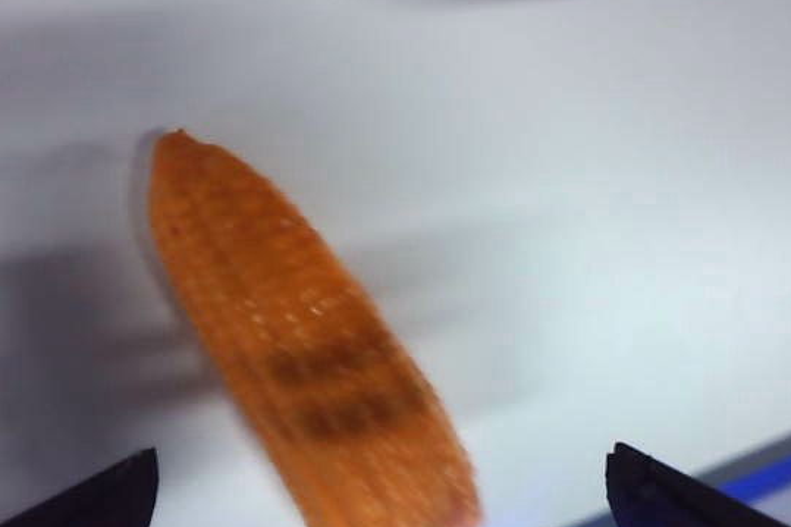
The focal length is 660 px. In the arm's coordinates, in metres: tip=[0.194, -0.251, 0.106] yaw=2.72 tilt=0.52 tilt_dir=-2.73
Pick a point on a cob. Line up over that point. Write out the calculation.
Cob: pixel (308, 400)
Spot straight below the gripper: (344, 449)
Offset right in the picture ≈ -0.008 m
Offset up in the picture ≈ 0.012 m
Picture right, in the arm's axes = (cos(yaw), sin(yaw)) = (cos(2.72), sin(2.72)) = (-0.912, 0.409)
Picture up, in the arm's axes = (-sin(yaw), cos(yaw)) = (-0.409, -0.912)
Move = offset right · picture right + offset up · picture up = -0.008 · (-0.912, 0.409) + 0.012 · (-0.409, -0.912) = (0.002, -0.014) m
Target = tip + move = (0.194, -0.251) + (0.002, -0.014) = (0.196, -0.265) m
Distance to move = √(0.002² + (-0.014)²) = 0.014 m
Lined up to begin with (within 0.02 m)? 0.014 < 0.02, so yes
